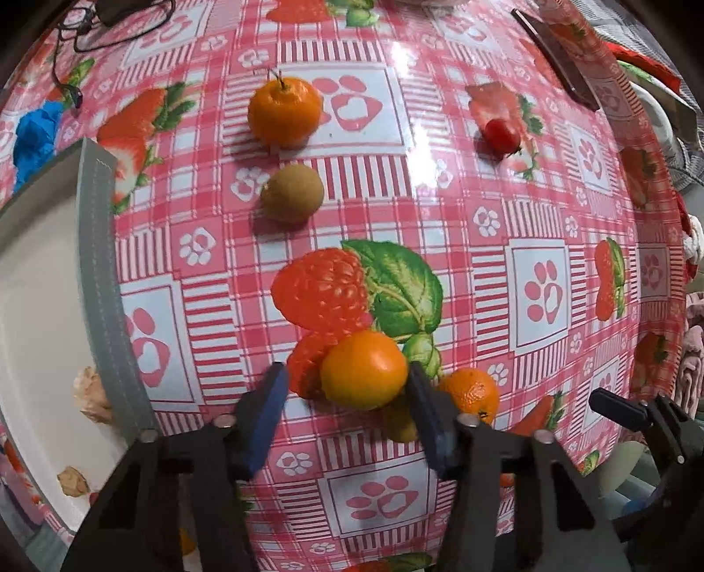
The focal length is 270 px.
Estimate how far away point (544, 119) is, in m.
0.142
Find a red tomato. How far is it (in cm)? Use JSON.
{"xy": [500, 133], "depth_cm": 12.0}
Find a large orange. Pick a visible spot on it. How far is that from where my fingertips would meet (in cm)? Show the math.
Where the fingertips would meet: pixel (345, 370), depth: about 13.1 cm
Large orange: pixel (365, 370), depth: about 10.3 cm
Forward = object depth - fingertip depth = 10.3 - 13.1 = -2.8 cm
Right of the fingertips: about 0.8 cm
Down from the fingertips: about -0.8 cm
Distance = sqrt(forward^2 + right^2 + down^2) = sqrt((-2.8)^2 + 0.8^2 + (-0.8)^2) = 3.0 cm
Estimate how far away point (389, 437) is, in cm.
12.4
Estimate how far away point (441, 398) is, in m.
0.087
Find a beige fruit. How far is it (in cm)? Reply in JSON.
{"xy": [291, 195], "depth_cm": 10.0}
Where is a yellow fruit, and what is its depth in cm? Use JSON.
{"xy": [399, 427], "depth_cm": 11.8}
